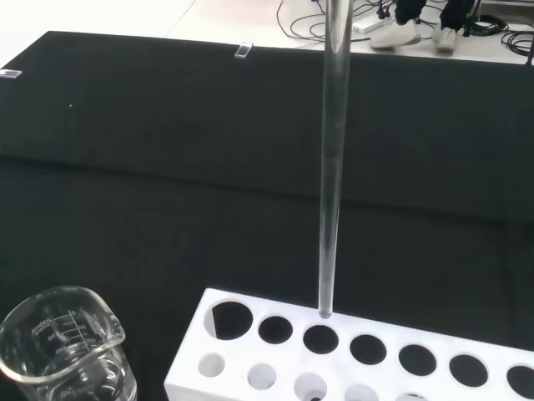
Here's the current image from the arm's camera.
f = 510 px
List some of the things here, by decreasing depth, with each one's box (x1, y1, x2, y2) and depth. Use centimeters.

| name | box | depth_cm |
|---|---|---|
| black cable | [466, 15, 509, 37] | 260.9 |
| white power strip | [353, 14, 390, 34] | 258.7 |
| black cable | [501, 31, 534, 62] | 253.6 |
| black cable | [276, 0, 375, 43] | 251.3 |
| white shoe | [431, 24, 457, 53] | 250.1 |
| white shoe | [370, 18, 421, 49] | 246.7 |
| clear plastic clip | [234, 43, 253, 58] | 80.3 |
| clear plastic clip | [0, 69, 23, 79] | 76.6 |
| clear glass beaker | [0, 287, 137, 401] | 36.7 |
| white test tube rack | [164, 289, 534, 401] | 31.0 |

